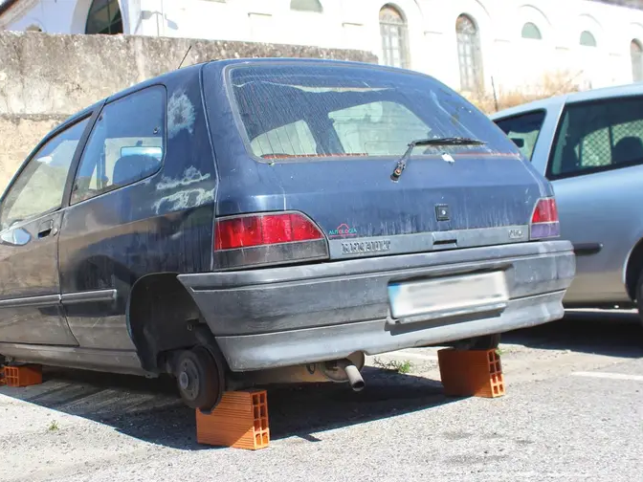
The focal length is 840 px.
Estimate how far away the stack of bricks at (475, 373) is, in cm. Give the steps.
Opposite edges: (439, 373), (503, 373)
Physical size ≈ 33.3 cm
Apparent size = 503 - 439 = 64 px
Depth = focal length × physical size / apparent size = 840 × 33.3 / 64 = 437.1 cm
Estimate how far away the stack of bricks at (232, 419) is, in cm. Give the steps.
Opposite edges: (195, 418), (269, 418)
Physical size ≈ 31.9 cm
Apparent size = 269 - 195 = 74 px
Depth = focal length × physical size / apparent size = 840 × 31.9 / 74 = 362.1 cm
